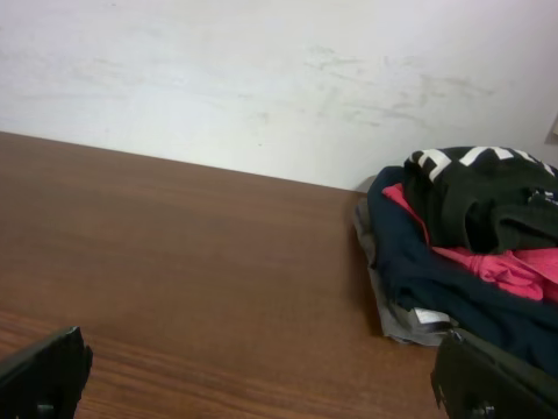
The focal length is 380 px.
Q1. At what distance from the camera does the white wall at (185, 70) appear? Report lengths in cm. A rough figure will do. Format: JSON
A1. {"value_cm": 57}

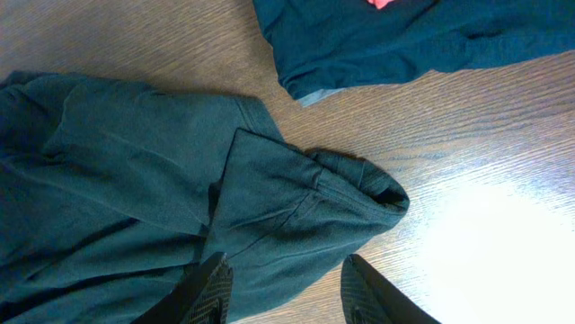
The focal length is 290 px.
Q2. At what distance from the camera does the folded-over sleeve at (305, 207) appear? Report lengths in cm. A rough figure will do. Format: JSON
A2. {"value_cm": 28}

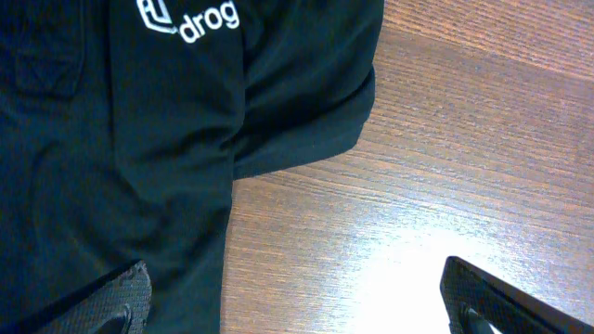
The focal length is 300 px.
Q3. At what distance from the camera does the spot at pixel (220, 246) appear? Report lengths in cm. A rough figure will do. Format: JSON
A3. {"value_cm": 19}

